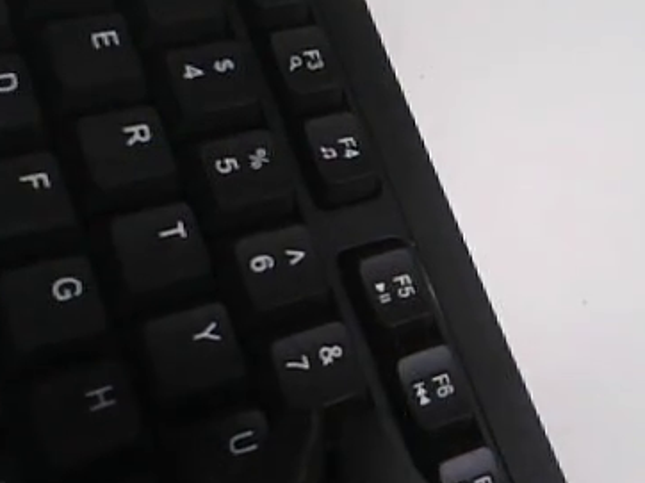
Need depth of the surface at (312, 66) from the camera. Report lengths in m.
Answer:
In camera coordinates, the surface at (312, 66) has a depth of 0.171 meters.
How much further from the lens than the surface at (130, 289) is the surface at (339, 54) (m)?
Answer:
With the surface at (130, 289) set to zero depth, the surface at (339, 54) sits at 0.030 meters.
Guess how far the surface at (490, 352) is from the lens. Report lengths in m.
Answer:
The surface at (490, 352) has a depth from the camera of 0.162 meters.
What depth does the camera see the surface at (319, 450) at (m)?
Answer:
Relative to the camera, the surface at (319, 450) sits at a depth of 0.101 meters.
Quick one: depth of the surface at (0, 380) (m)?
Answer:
In this image, the depth of the surface at (0, 380) is roughly 0.136 meters.
